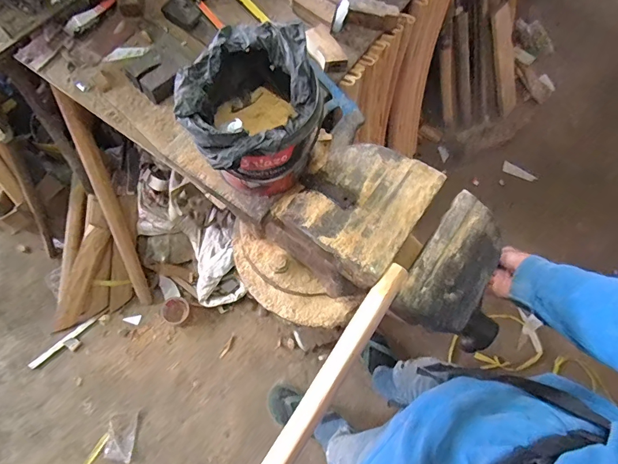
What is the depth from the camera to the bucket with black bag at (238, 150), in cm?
42.1
